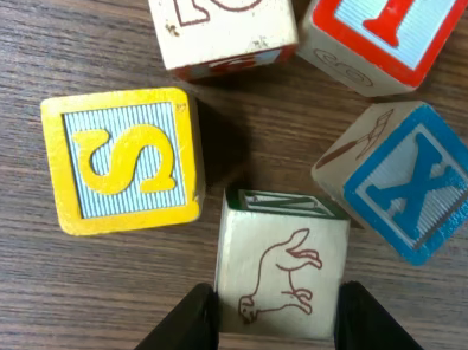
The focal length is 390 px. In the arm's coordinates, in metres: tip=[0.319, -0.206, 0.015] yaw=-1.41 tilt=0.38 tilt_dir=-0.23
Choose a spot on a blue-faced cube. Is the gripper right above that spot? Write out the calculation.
Blue-faced cube: pixel (399, 172)
Where the gripper would land: (277, 303)
Gap right in the picture ≈ 0.028 m
Gap up in the picture ≈ 0.034 m
Picture right, in the arm's axes = (cos(yaw), sin(yaw)) = (cos(-1.41), sin(-1.41)) = (0.160, -0.987)
Picture up, in the arm's axes = (-sin(yaw), cos(yaw)) = (0.987, 0.160)
Move = gap right × picture right + gap up × picture up = 0.028 × (0.160, -0.987) + 0.034 × (0.987, 0.160) = (0.038, -0.022) m
Goal = tip + move = (0.319, -0.206) + (0.038, -0.022) = (0.357, -0.228) m
Length of the move = √(0.038² + (-0.022)²) = 0.044 m
Lined up (within 0.02 m)? 0.044 ≥ 0.02, so no
